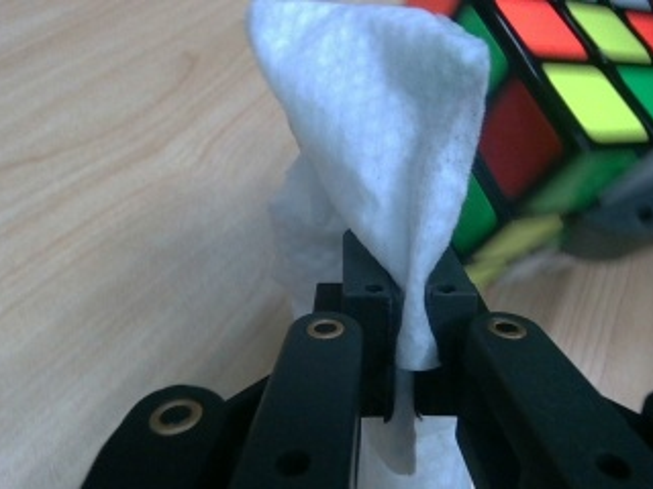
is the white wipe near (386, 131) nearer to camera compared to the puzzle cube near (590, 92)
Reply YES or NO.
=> YES
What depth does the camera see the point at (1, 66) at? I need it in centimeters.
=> Approximately 18.3 cm.
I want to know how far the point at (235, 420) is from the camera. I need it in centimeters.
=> Somewhere near 6.4 cm.
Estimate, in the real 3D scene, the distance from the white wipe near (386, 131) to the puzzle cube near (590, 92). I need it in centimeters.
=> Approximately 5.8 cm.
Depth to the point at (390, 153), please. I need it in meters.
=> The point at (390, 153) sits about 0.083 m away.
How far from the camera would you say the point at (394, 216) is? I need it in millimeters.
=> That's 84 mm.
